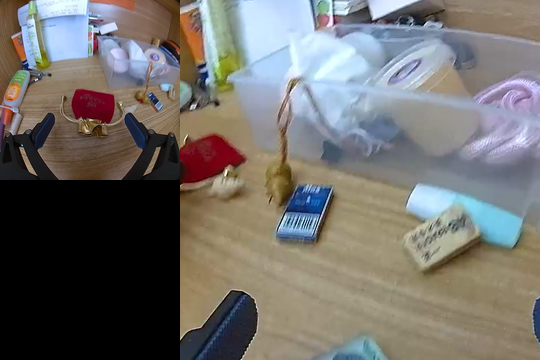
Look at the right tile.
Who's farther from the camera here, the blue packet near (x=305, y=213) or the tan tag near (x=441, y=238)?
blue packet
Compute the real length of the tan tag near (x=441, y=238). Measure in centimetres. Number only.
4
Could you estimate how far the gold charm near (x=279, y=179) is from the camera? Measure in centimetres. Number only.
23
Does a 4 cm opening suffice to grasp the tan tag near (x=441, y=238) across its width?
yes
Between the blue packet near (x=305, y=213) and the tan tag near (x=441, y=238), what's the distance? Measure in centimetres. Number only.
9
